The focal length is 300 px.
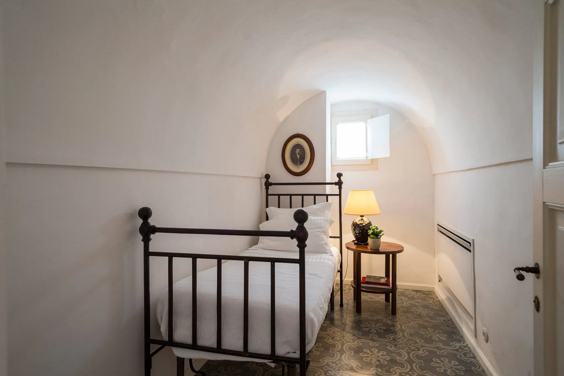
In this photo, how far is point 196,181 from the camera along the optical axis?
218 cm

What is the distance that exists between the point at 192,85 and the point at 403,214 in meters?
2.95

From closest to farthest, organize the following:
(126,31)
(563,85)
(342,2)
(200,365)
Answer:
1. (563,85)
2. (126,31)
3. (342,2)
4. (200,365)

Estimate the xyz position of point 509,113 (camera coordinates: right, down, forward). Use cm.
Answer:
(119, -39, 159)

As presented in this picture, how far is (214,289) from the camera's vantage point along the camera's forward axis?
1634mm

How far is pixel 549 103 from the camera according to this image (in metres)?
1.11

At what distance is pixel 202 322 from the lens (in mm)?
1567

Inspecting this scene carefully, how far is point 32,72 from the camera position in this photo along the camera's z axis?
1.04 meters

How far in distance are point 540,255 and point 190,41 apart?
1887mm

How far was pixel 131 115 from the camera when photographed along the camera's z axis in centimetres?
151

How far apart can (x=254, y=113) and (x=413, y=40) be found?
1413mm

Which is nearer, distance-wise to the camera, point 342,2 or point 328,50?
point 342,2

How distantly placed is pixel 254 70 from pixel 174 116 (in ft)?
2.59

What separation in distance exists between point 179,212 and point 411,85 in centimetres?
232

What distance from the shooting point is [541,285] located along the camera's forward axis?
3.76ft

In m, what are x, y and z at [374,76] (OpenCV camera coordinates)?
(0.90, -1.09, 2.96)

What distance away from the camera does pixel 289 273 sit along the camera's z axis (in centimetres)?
204

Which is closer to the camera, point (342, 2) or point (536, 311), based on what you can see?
point (536, 311)

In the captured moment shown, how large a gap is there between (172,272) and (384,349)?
177 centimetres

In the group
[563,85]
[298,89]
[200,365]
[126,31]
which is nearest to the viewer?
[563,85]

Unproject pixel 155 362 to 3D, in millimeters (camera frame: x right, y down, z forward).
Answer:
(-714, 986, 1712)

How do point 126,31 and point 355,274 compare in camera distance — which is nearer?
point 126,31

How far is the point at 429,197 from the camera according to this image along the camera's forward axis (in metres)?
3.68
